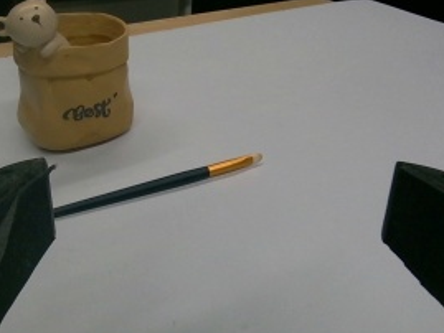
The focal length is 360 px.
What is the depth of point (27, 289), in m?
0.230
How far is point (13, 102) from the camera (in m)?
0.425
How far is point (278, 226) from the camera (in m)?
0.287
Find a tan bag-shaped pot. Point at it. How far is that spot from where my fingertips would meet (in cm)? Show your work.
Where the fingertips would meet: at (212, 180), depth ≈ 11.4 cm
Tan bag-shaped pot: at (73, 81), depth ≈ 31.0 cm
Forward = object depth - fingertip depth = 31.0 - 11.4 = 19.6 cm
Right of the fingertips ≈ -10.3 cm
Down from the fingertips ≈ -7.3 cm
Straight-line distance = √(forward² + right² + down²) = √(19.6² + (-10.3)² + (-7.3)²) = 23.3 cm
